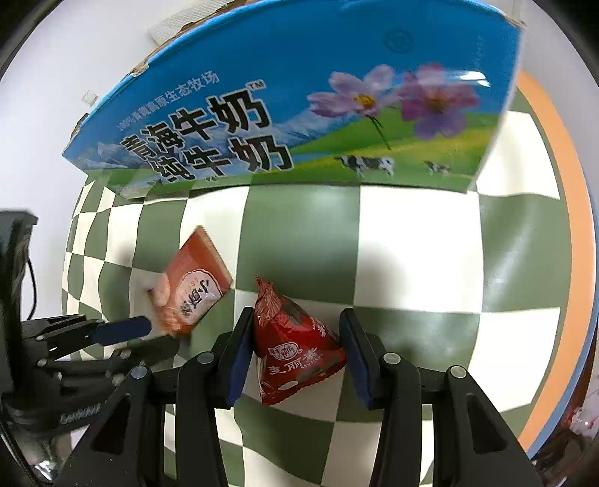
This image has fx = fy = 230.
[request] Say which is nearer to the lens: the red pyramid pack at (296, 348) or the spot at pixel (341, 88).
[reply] the spot at pixel (341, 88)
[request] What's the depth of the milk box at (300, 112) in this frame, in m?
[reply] around 0.086 meters
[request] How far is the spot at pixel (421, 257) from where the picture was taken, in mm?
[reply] around 115 millimeters
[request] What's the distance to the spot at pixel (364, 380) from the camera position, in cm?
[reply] around 6.6 centimeters
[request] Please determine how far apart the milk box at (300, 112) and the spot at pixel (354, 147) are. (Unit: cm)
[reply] around 3.2 centimeters
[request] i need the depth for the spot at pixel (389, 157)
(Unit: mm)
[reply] around 102 millimeters
